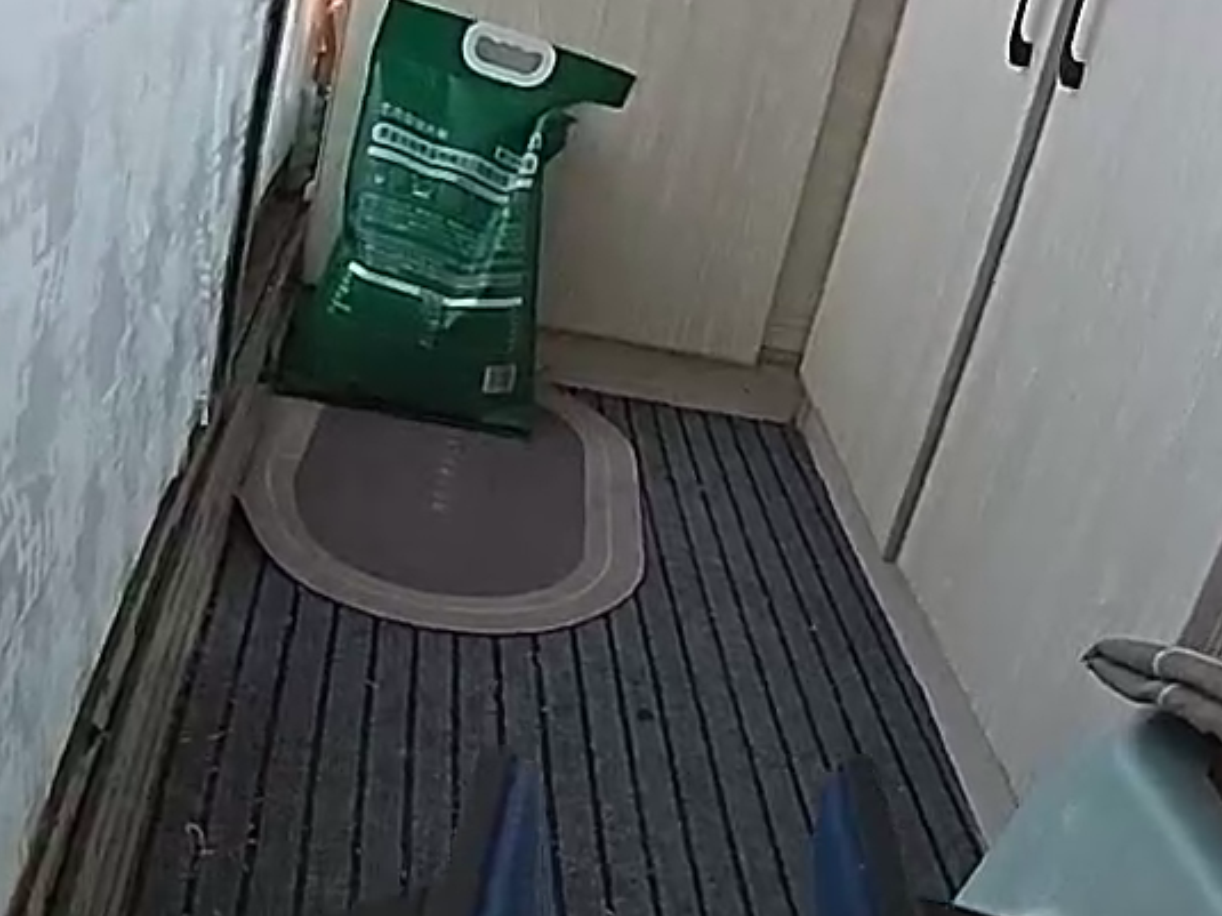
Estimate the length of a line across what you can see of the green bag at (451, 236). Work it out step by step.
Physical size ≈ 41.0 cm
Endpoints: (400, 412), (512, 33)
Size in the image = √((512 - 400)² + (412 - 33)²) = 395 px
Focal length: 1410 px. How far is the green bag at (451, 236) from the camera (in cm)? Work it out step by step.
Depth = focal length × physical size / size in the image = 1410 × 41.0 / 395 = 146.4 cm
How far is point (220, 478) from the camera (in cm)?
107.6
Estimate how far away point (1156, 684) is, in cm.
36.3
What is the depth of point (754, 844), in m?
0.958
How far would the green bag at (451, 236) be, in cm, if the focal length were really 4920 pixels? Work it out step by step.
Depth = focal length × physical size / size in the image = 4920 × 41.0 / 395 = 510.7 cm
